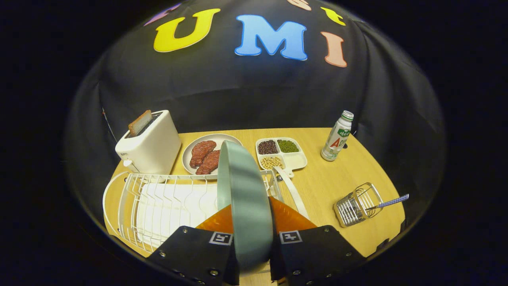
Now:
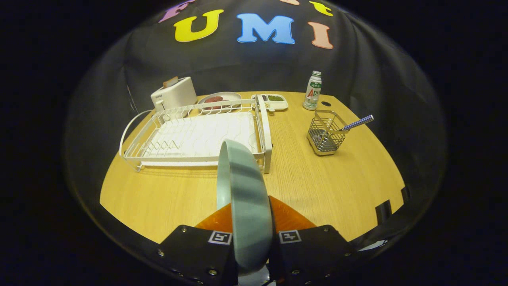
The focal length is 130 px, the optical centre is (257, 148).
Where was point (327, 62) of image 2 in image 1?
[339, 84]
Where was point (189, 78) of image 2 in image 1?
[167, 113]
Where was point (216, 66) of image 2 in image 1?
[206, 90]
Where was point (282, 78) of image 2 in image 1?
[288, 107]
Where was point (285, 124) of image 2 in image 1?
[309, 193]
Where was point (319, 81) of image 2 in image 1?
[349, 127]
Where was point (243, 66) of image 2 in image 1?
[241, 92]
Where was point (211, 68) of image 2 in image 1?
[199, 93]
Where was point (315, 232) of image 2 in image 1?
on the gripper
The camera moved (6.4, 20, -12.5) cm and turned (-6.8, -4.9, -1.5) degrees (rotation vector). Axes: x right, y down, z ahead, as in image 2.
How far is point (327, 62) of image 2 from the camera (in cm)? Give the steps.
Match in image 1: (339, 84)
Lens distortion: too large to triangulate
Estimated depth ~ 60.8 cm
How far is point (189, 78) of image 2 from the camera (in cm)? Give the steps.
Match in image 1: (167, 113)
Lens distortion: too large to triangulate
Estimated depth ~ 45.4 cm
